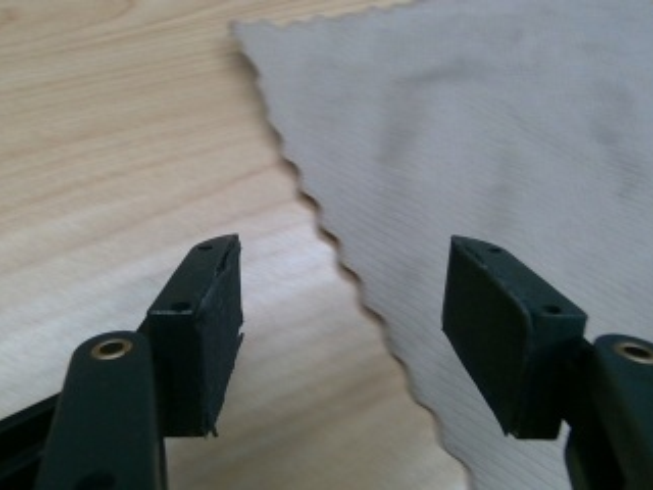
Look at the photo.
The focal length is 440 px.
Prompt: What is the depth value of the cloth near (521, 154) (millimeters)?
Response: 174

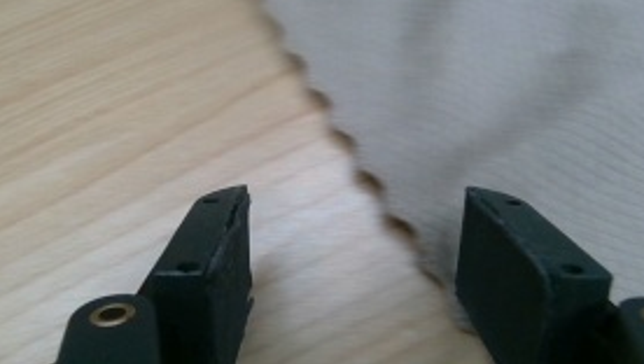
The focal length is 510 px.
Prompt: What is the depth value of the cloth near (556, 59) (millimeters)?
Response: 140

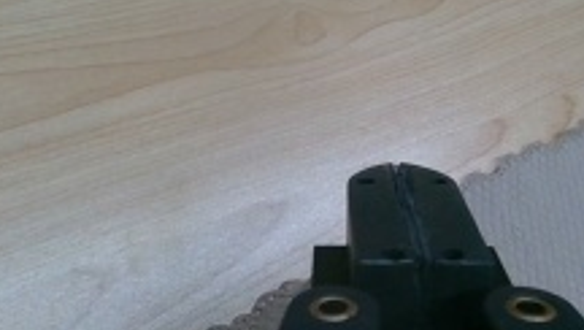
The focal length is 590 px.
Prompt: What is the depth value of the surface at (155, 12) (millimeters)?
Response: 196

